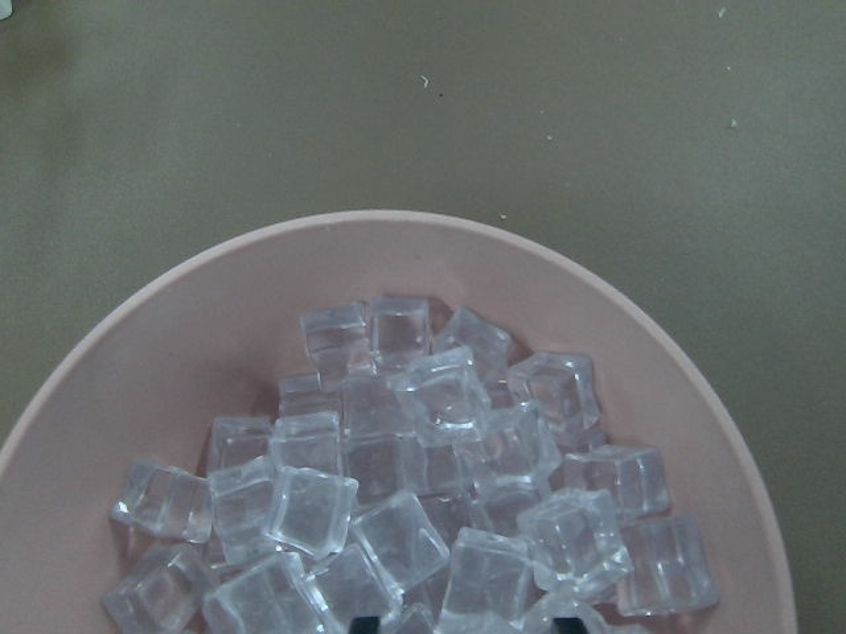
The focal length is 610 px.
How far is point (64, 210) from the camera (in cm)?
28.7
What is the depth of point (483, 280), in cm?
19.4
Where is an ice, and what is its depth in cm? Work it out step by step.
Pixel: (165, 501)
Endpoints: (124, 488), (211, 517)
Span in pixels = √((211 − 124)² + (517 − 488)²) = 92 px
True span ≈ 2.9 cm
Depth = focal length × true span / span in pixels = 610 × 2.9 / 92 = 19.2 cm
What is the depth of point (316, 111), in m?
0.306
